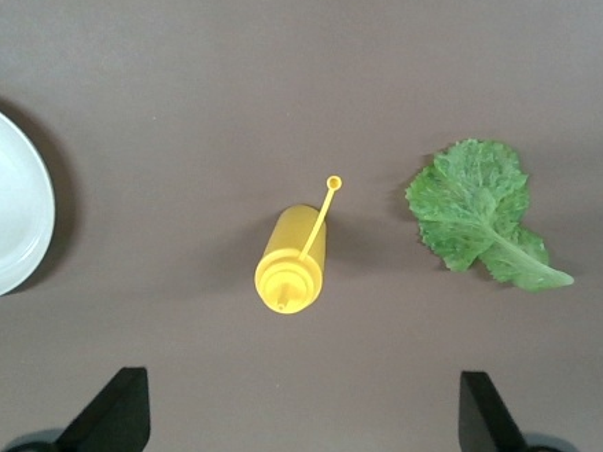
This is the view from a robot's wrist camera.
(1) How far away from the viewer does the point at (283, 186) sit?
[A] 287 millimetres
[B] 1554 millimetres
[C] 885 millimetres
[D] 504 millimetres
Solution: D
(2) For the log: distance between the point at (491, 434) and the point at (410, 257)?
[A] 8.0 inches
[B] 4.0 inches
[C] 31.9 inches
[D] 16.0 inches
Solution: D
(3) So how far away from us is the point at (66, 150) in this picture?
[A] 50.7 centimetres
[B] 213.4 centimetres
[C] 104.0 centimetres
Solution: A
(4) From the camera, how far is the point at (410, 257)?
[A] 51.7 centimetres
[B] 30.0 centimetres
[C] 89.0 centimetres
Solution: A
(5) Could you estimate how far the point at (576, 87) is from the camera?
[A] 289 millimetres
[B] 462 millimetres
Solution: B
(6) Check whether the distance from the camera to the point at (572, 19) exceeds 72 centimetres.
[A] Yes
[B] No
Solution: B
